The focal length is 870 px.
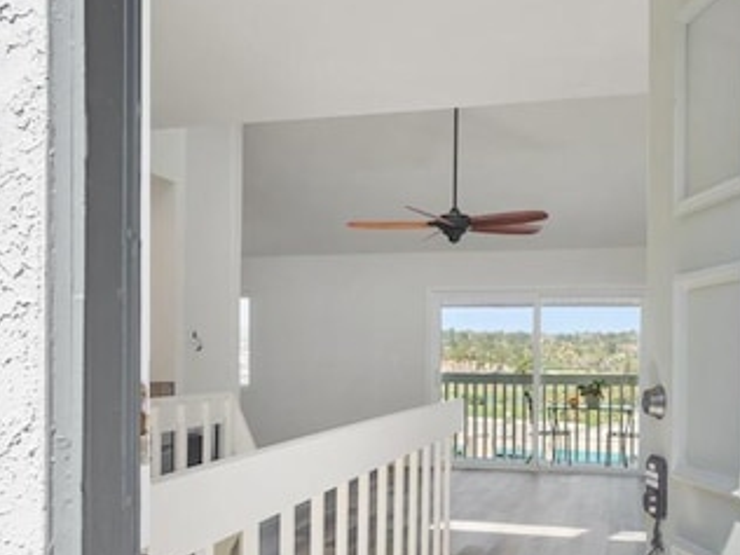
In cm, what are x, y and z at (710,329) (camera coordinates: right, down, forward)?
(53, 8, 136)

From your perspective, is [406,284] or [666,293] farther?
[406,284]

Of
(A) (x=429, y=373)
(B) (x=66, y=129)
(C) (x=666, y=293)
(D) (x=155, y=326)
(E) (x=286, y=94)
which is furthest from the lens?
(A) (x=429, y=373)

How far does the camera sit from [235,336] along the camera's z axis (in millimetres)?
6171

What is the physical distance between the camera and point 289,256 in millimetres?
9912

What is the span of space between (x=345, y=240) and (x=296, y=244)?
23.9 inches

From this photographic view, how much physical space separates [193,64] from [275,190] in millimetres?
5394

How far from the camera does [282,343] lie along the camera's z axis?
32.3 ft

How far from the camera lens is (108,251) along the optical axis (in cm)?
76

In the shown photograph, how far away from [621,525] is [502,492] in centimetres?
162

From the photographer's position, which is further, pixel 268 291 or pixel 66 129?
pixel 268 291

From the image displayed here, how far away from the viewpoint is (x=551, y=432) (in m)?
9.03

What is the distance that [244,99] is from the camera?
3.66m

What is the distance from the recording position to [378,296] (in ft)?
31.5

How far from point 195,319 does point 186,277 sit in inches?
12.1

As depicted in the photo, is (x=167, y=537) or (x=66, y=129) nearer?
(x=66, y=129)

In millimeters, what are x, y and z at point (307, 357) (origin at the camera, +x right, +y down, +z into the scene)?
(-703, 909, 9744)

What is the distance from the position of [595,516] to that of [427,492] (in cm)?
350

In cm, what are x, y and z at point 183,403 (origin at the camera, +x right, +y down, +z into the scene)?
(-92, 63, 422)

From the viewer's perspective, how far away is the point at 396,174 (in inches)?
320

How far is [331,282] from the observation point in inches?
385

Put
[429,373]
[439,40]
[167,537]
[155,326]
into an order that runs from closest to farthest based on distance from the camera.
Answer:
[167,537] → [439,40] → [155,326] → [429,373]

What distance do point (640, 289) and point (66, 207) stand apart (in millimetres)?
8688
